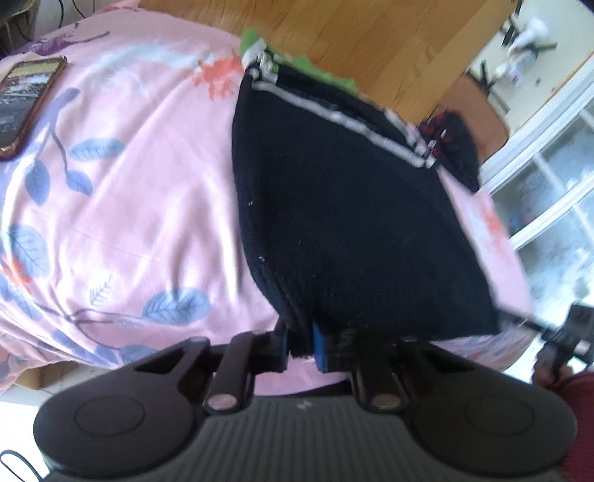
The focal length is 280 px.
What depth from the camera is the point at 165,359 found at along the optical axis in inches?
3.07

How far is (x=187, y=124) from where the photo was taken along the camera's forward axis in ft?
0.641

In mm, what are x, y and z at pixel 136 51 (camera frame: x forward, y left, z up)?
(216, 197, 241)

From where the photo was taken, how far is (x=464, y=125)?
55.4 cm

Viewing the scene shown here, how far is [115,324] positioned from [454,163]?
0.649 meters

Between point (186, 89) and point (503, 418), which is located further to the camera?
point (186, 89)

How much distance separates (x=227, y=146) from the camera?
205mm

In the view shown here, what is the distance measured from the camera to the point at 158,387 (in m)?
0.060

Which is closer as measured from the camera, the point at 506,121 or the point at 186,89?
the point at 186,89

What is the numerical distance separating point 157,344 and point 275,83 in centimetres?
32.0

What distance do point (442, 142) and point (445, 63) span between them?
229 millimetres

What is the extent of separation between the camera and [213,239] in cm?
16.1

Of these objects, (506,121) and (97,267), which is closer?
(97,267)

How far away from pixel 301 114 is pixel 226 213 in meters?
0.187

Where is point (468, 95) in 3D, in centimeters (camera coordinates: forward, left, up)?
(56.2, -45.3, 43.5)

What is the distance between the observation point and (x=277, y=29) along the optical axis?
0.437 metres

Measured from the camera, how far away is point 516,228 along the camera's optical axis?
2.266ft
